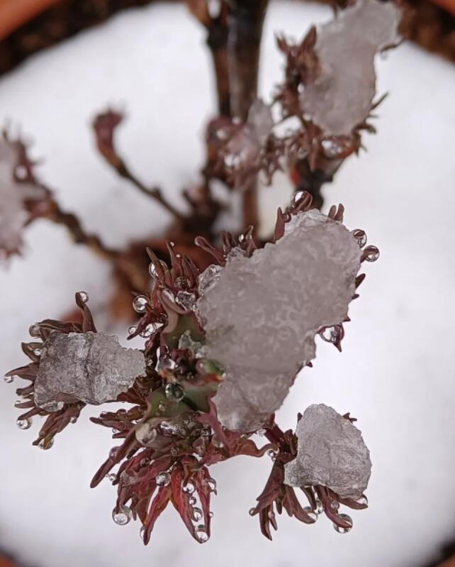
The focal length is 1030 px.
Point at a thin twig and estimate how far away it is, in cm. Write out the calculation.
Position in the image: (147, 190)
Opposite edges: (117, 165), (184, 219)
Apparent size = √((184 − 117)² + (219 − 165)²) = 86 px
Real size ≈ 2.2 cm
Depth = focal length × real size ÷ apparent size = 1030 × 2.2 ÷ 86 = 26.3 cm
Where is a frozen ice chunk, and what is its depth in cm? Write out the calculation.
Position in the image: (276, 314)
Opposite edges: (218, 416), (329, 218)
Apparent size = √((329 − 218)² + (416 − 218)²) = 227 px
Real size ≈ 3.2 cm
Depth = focal length × real size ÷ apparent size = 1030 × 3.2 ÷ 227 = 14.5 cm
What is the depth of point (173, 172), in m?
0.322
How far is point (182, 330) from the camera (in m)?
0.149
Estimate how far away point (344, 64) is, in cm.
21.3
